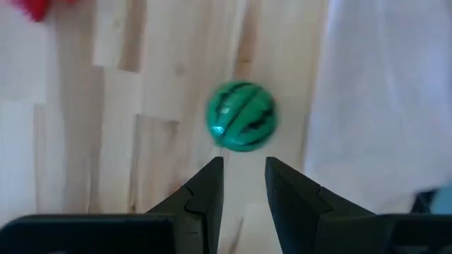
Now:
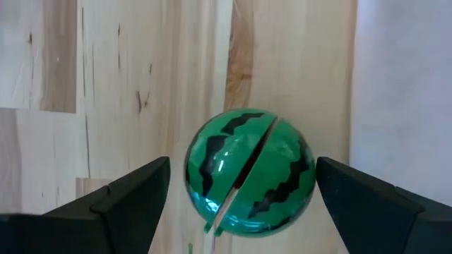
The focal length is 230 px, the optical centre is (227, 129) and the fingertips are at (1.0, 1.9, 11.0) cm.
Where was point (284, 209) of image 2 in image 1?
[257, 134]
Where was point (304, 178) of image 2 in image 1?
[270, 119]
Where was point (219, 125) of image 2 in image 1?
[227, 88]
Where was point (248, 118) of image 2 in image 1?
[244, 85]
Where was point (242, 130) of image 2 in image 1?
[239, 91]
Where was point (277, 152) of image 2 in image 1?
[257, 106]
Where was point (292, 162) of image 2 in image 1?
[263, 110]
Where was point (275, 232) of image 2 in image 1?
[252, 149]
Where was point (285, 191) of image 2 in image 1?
[258, 124]
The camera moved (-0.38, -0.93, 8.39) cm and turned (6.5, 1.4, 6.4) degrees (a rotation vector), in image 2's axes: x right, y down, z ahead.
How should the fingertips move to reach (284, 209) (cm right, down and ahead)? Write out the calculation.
Match in image 1: (257, 134)
Lens distortion: small
Corrected for the turn = (257, 134) rotated by (-6.5, -1.4, -6.4) degrees = (253, 157)
Shift in y = 157 - 209 = -52 px
Pixels from centre = 157 - 129 = 28 px
Depth = (focal length * move down - pixels from centre * move ahead) / shift = (230 * (-0.93) - 28 * 8.39) / (-52) = (-213.9 - 234.92) / (-52) = -448.82 / (-52) = 8.6 cm
Right of the camera = (x - centre x) * depth / focal length = (284 - 227) * 8.6 / 230 = 2.1 cm
Down from the camera = (y - centre y) * depth / focal length = (209 - 129) * 8.6 / 230 = 3.0 cm
Offset = (right, down, depth) - fingertips = (2.1, 3.0, 8.6) - (1.0, 1.9, 11.0) = (1.1, 1.1, -2.4) cm
Between the fingers? maybe
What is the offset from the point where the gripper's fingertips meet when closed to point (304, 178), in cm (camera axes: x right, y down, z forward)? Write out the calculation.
Match in image 1: (270, 119)
Lens distortion: small
Corrected for the turn = (270, 119) rotated by (-6.5, -1.4, -6.4) degrees = (264, 141)
Shift in x = 264 - 304 = -40 px
Pixels from centre = 264 - 227 = 37 px
Depth = (focal length * move right - pixels from centre * move ahead) / shift = (230 * (-0.38) - 37 * 8.39) / (-40) = (-87.4 - 310.43) / (-40) = -397.83 / (-40) = 9.9 cm
Right of the camera = (x - centre x) * depth / focal length = (304 - 227) * 9.9 / 230 = 3.3 cm
Down from the camera = (y - centre y) * depth / focal length = (178 - 129) * 9.9 / 230 = 2.1 cm
Offset = (right, down, depth) - fingertips = (3.3, 2.1, 9.9) - (1.0, 1.9, 11.0) = (2.3, 0.2, -1.1) cm
Between the fingers? maybe
